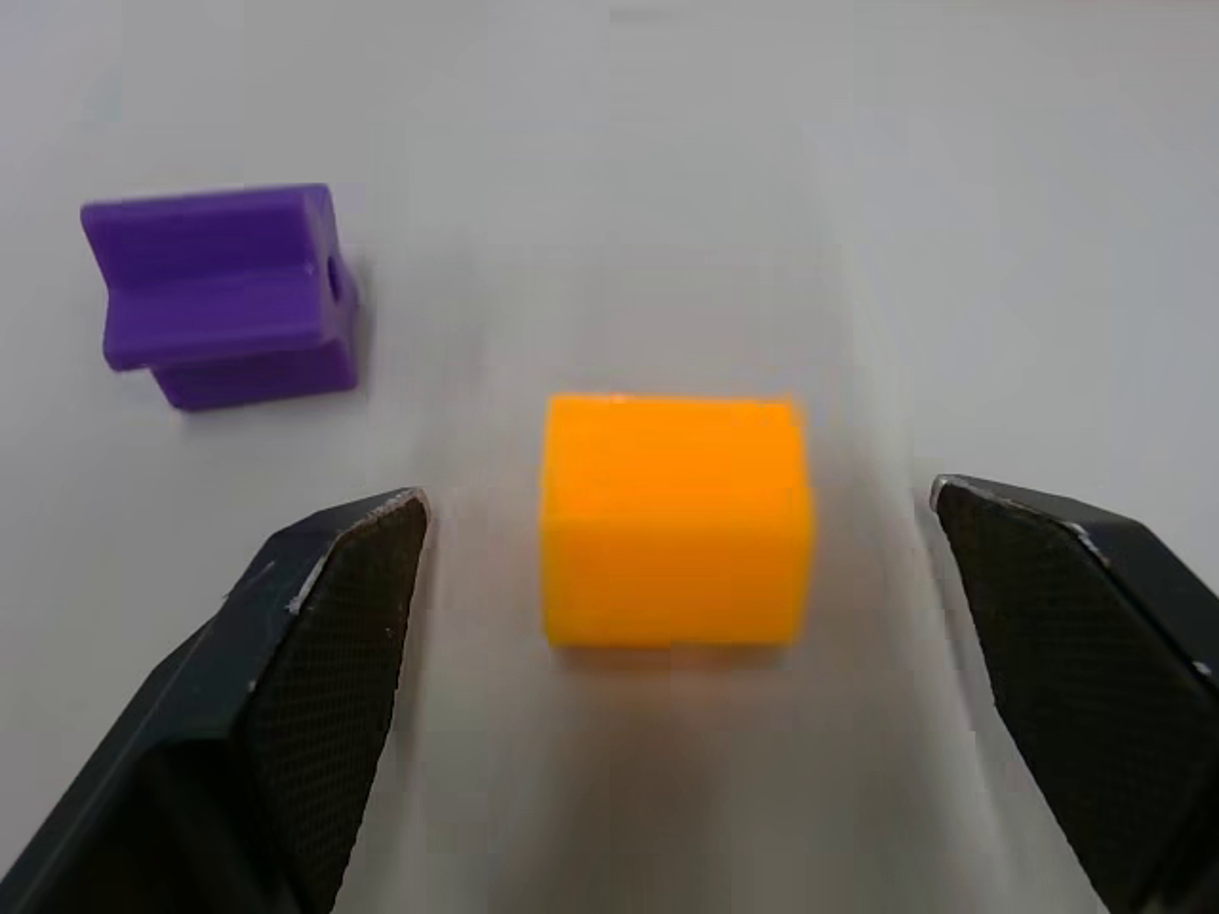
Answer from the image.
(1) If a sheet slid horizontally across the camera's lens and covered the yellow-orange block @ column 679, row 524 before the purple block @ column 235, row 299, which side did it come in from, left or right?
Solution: right
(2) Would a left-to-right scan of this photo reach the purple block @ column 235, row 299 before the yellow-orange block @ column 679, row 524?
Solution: yes
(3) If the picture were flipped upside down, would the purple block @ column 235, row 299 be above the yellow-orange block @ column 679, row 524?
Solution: no
